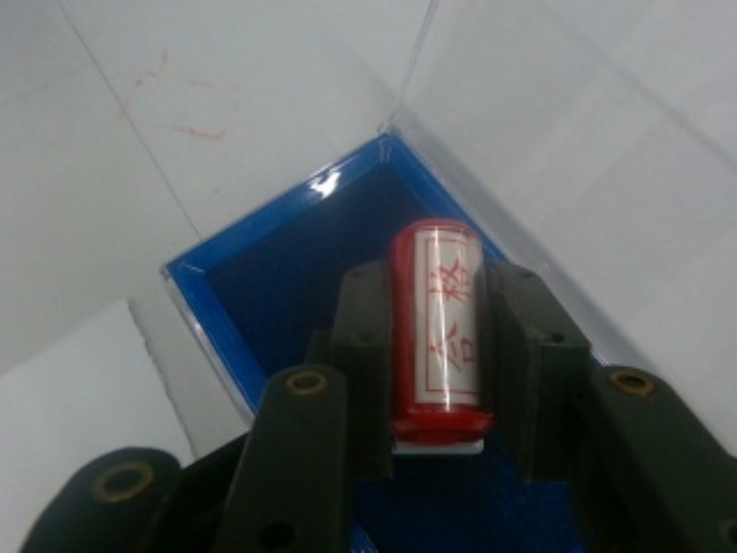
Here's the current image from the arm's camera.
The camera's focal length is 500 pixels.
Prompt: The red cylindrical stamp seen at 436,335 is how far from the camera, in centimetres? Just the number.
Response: 8.7

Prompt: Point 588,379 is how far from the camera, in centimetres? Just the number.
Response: 7.0

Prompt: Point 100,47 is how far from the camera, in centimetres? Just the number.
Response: 20.8

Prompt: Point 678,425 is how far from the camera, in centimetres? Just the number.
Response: 5.9

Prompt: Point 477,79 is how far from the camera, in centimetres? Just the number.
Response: 19.0

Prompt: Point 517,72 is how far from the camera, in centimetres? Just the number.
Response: 19.0

